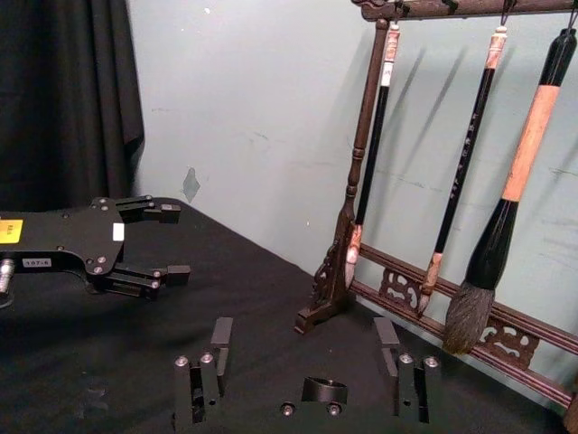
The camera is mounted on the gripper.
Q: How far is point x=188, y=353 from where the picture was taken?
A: Approximately 35.2 cm.
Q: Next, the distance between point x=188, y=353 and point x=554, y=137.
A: Approximately 38.5 cm.
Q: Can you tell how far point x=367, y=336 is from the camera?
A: Approximately 40.7 cm.
